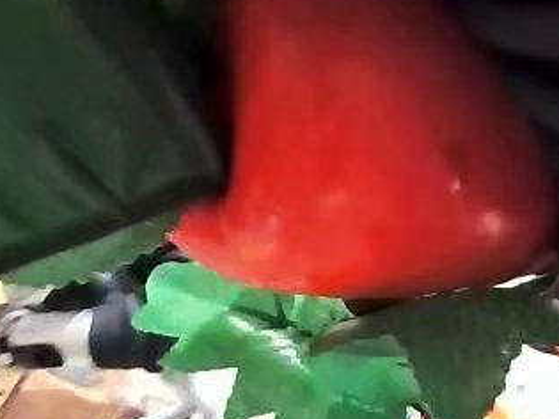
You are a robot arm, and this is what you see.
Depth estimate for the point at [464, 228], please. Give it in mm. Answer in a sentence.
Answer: In camera coordinates, the point at [464, 228] has a depth of 79mm.
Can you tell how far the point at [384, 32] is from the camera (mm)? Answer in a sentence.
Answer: The distance between the lens and the point at [384, 32] is 75mm.
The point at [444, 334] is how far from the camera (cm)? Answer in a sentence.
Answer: The point at [444, 334] sits 9.7cm from the camera.
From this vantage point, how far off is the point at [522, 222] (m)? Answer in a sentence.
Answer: The camera is separated from the point at [522, 222] by 0.083m.
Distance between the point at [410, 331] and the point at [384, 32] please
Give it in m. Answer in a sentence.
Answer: The segment joining the point at [410, 331] and the point at [384, 32] has a length of 0.052m.
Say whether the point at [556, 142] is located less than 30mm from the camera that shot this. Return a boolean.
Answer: false
